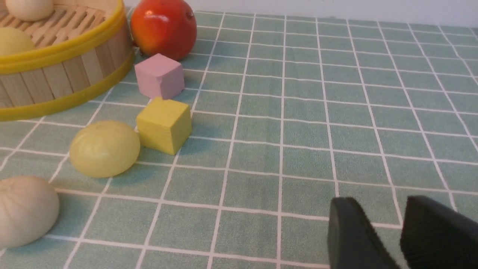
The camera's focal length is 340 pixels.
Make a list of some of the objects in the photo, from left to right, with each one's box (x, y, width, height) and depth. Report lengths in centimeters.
beige round vegetable: [0, 176, 60, 73], 23.1 cm
yellow bamboo basket: [0, 0, 134, 121], 33.4 cm
yellow potato: [0, 27, 35, 29], 33.8 cm
yellow potato: [69, 120, 72, 58], 26.8 cm
red apple: [130, 0, 67, 61], 37.9 cm
pink cube: [135, 54, 50, 46], 34.3 cm
yellow cube: [136, 98, 56, 57], 28.8 cm

